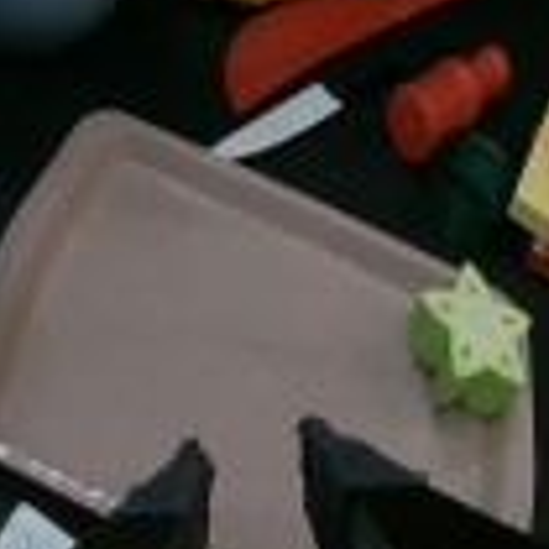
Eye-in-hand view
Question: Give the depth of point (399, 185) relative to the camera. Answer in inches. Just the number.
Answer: 17.8

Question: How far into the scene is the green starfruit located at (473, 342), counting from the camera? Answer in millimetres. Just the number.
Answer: 367

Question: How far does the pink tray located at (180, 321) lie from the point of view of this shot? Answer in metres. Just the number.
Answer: 0.366

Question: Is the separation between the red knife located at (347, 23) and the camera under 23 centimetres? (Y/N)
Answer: N

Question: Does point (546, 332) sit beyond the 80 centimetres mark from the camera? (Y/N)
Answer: N

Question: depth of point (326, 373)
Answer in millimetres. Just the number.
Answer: 370

